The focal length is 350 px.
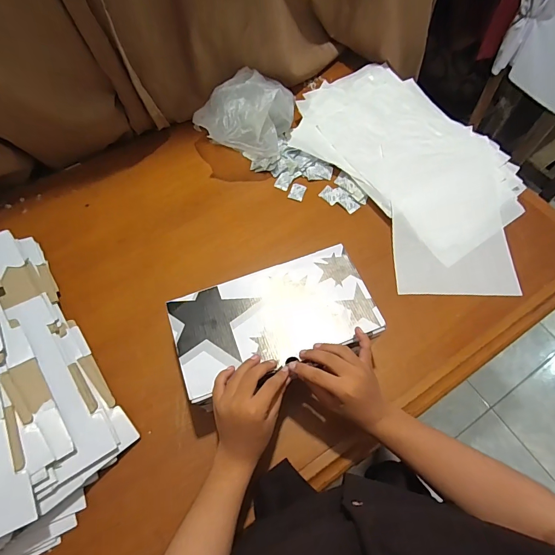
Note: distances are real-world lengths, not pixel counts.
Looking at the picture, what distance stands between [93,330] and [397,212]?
1.886 ft

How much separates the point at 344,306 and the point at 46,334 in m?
0.450

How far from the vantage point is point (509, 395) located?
124.6 centimetres

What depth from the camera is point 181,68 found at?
681 mm

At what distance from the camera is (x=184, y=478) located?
0.508m

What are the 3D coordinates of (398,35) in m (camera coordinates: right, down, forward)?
(0.262, -0.522, 0.766)

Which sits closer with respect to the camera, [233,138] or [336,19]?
[233,138]

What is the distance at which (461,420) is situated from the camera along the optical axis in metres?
1.202

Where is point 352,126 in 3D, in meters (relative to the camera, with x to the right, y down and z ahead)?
(0.161, -0.324, 0.758)

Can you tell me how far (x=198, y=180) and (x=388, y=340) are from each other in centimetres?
48.3

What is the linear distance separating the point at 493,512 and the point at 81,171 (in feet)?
2.896

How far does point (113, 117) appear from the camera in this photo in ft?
2.284

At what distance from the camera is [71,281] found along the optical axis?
62.7 centimetres

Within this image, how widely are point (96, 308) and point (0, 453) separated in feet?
0.792

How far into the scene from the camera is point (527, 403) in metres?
1.227

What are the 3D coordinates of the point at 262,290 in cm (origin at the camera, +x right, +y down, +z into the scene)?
(-2.2, 1.9, 51.8)

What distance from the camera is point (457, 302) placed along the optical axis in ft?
2.004

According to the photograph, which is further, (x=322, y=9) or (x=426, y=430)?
(x=322, y=9)

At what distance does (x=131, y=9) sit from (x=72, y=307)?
1.607ft

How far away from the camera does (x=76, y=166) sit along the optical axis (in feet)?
2.526

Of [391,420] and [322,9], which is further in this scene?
[322,9]

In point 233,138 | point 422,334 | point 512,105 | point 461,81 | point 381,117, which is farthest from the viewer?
point 461,81

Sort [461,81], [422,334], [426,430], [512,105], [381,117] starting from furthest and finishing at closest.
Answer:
[461,81] → [512,105] → [381,117] → [422,334] → [426,430]
